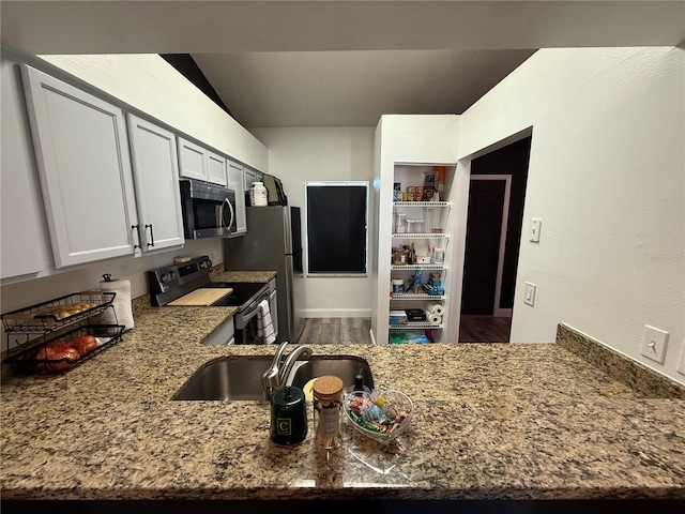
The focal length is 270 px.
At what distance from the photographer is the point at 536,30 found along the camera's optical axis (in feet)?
2.77

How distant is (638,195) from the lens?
38.4 inches

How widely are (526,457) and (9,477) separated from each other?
1.18 metres

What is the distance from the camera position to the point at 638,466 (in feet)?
2.04

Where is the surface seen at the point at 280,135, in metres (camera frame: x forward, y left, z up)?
(3.83, 0.88, 1.74)

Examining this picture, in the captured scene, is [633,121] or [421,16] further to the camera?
[633,121]

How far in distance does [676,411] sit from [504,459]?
2.10ft

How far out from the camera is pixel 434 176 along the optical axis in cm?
280

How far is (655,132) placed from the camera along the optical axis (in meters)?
0.92

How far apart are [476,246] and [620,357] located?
3.30 m

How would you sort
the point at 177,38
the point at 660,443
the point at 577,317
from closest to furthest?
the point at 660,443 < the point at 177,38 < the point at 577,317

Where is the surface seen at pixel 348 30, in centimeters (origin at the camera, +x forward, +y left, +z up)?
(85, -2, 72)

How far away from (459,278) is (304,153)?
8.85 ft

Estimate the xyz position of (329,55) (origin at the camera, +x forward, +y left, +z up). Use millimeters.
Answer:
(2369, 119, 1789)

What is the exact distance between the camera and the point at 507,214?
13.3 feet

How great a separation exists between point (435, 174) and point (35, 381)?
3.10 metres

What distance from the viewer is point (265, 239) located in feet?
9.97

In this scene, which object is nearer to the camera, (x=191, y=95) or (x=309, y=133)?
(x=191, y=95)

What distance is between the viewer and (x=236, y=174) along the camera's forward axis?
274cm

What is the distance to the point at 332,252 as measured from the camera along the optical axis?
13.5 ft

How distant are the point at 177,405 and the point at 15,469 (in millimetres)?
322

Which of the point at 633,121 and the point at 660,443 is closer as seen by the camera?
the point at 660,443

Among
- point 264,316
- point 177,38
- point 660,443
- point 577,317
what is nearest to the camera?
point 660,443
